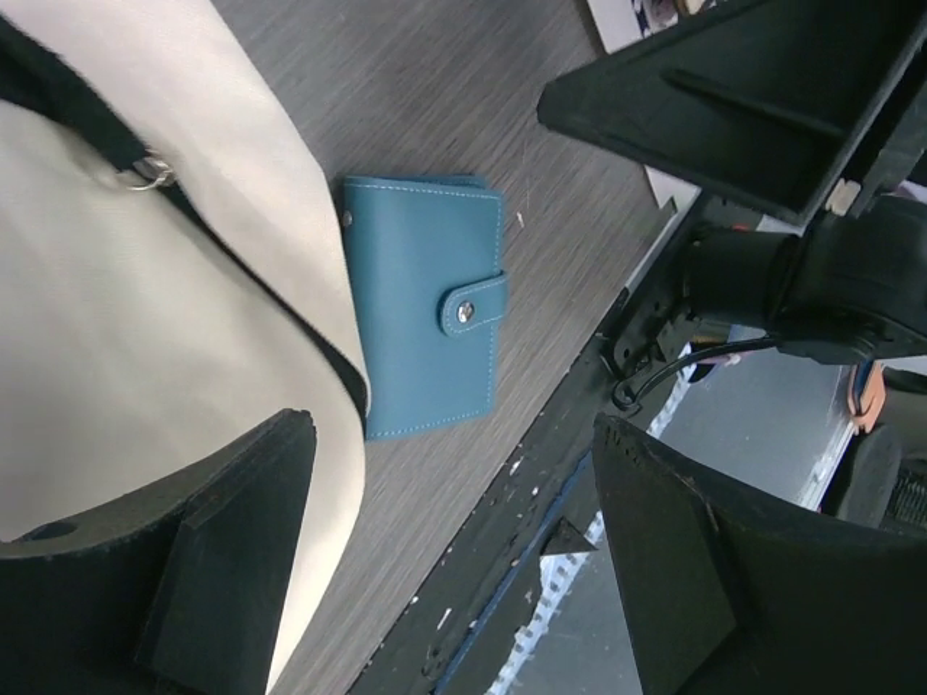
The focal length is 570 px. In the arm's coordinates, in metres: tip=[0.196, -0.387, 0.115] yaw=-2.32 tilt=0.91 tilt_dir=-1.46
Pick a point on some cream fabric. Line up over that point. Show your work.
Cream fabric: pixel (147, 354)
Where the gripper would land: (339, 372)
Offset right in the image ≈ -0.060 m
Offset up in the image ≈ 0.017 m
Image right, in the arm's axes = (cos(yaw), sin(yaw)) = (cos(-2.32), sin(-2.32)) = (-0.681, -0.732)
Image up, in the arm's axes = (-sin(yaw), cos(yaw)) = (0.732, -0.681)
Move = offset right · image right + offset up · image up = -0.060 · (-0.681, -0.732) + 0.017 · (0.732, -0.681) = (0.053, 0.032) m
New position = tip + move = (0.196, -0.387) + (0.053, 0.032) = (0.249, -0.355) m
Distance to move = √(0.053² + 0.032²) = 0.062 m
Lined up to begin with (within 0.02 m)? 0.062 ≥ 0.02, so no
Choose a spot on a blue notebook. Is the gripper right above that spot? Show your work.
Blue notebook: pixel (423, 238)
Where the gripper would land: (339, 372)
Offset right in the image ≈ 0.049 m
Offset up in the image ≈ 0.043 m
Image right, in the arm's axes = (cos(yaw), sin(yaw)) = (cos(-2.32), sin(-2.32)) = (-0.681, -0.732)
Image up, in the arm's axes = (-sin(yaw), cos(yaw)) = (0.732, -0.681)
Move = offset right · image right + offset up · image up = 0.049 · (-0.681, -0.732) + 0.043 · (0.732, -0.681) = (-0.002, -0.065) m
New position = tip + move = (0.196, -0.387) + (-0.002, -0.065) = (0.194, -0.452) m
Distance to move = √((-0.002)² + (-0.065)²) = 0.065 m
Lined up (within 0.02 m)? 0.065 ≥ 0.02, so no
